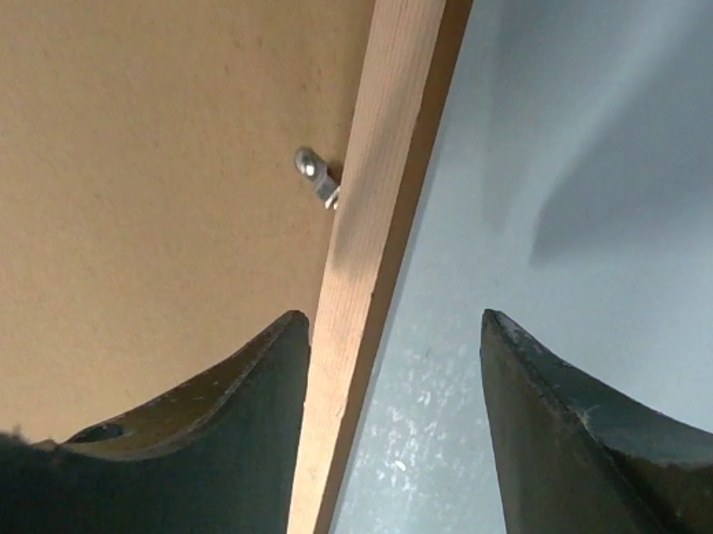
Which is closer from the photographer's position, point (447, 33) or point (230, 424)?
point (230, 424)

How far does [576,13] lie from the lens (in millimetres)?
121

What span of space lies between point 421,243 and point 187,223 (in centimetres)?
7.8

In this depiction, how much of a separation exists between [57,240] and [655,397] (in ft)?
0.69

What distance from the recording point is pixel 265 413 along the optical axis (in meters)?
0.10

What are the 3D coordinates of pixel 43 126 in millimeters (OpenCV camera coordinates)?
(-105, -47, 204)

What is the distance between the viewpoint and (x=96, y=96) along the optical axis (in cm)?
18.7

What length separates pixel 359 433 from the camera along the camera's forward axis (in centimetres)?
21.3

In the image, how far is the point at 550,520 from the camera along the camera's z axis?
82mm

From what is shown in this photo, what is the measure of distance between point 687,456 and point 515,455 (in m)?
0.05

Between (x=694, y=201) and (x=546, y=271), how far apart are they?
0.129 ft

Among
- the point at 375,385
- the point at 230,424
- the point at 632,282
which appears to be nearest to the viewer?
the point at 230,424

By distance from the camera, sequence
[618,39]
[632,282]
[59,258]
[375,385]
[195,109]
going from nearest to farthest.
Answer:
[618,39] < [632,282] < [195,109] < [375,385] < [59,258]

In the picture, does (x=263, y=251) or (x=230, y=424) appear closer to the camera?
(x=230, y=424)

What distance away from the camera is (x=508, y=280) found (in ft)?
0.52

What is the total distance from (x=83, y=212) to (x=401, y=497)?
154 mm

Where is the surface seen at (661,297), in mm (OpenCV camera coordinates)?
(76, 8, 141)

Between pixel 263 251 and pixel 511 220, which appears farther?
pixel 263 251

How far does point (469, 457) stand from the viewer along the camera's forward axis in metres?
0.20

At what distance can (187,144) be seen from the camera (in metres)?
0.18

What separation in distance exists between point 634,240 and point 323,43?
0.295 ft

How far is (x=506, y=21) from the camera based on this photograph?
128mm

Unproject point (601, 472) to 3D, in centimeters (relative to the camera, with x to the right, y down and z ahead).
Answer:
(2.6, 2.2, 6.2)
